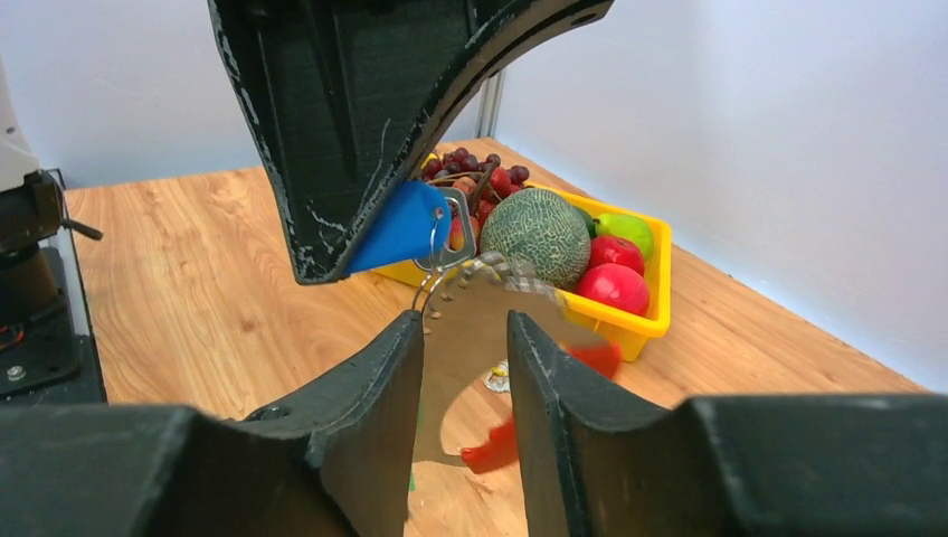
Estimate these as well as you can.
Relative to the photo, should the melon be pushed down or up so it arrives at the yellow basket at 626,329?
down
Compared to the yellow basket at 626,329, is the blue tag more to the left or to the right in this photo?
left
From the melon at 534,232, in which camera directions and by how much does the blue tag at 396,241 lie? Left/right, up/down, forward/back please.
86 mm to the left / 26 mm down / 337 mm back
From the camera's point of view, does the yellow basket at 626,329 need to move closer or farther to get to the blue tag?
closer
